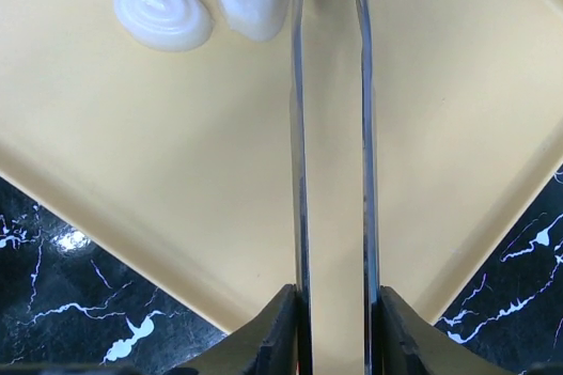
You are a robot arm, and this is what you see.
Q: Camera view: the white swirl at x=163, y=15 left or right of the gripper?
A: With respect to the fingers, the white swirl at x=163, y=15 is located on the left.
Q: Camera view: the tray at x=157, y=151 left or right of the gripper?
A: With respect to the fingers, the tray at x=157, y=151 is located on the left.
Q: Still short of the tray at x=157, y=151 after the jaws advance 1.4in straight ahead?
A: Yes
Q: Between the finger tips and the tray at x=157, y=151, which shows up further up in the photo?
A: In the photo, the tray at x=157, y=151 appears further up.
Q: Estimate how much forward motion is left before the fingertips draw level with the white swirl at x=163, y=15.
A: The forward offset of the white swirl at x=163, y=15 from the gripper's fingertips along the gripper's axis is 100mm.
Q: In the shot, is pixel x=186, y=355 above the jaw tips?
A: No.
